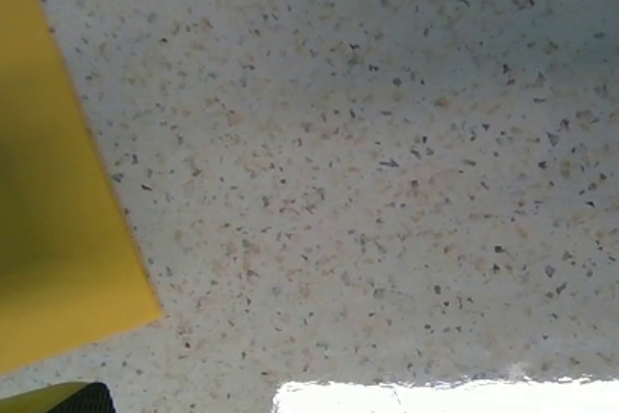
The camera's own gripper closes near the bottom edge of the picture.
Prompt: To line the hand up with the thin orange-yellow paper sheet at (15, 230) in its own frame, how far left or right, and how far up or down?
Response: left 141 mm / down 38 mm

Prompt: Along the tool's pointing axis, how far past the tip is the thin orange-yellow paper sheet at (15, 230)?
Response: around 121 mm

